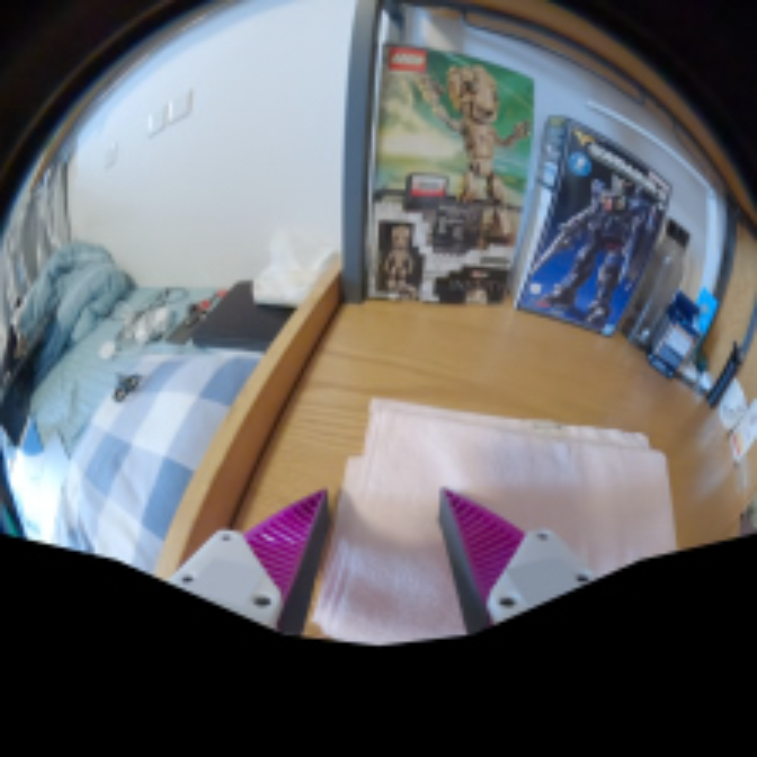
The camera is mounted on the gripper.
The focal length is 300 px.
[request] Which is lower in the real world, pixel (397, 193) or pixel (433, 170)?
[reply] pixel (397, 193)
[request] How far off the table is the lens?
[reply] roughly 21.9 centimetres
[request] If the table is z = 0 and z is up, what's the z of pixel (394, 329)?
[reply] roughly 0.0 centimetres
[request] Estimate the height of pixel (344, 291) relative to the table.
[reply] roughly 1.6 centimetres
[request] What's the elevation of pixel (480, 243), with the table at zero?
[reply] roughly 9.3 centimetres
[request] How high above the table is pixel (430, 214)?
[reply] roughly 12.5 centimetres
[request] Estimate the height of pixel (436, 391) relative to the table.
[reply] roughly 0.0 centimetres
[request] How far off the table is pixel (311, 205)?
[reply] roughly 7.5 centimetres
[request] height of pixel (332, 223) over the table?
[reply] roughly 3.8 centimetres
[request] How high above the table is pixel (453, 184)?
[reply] roughly 16.7 centimetres
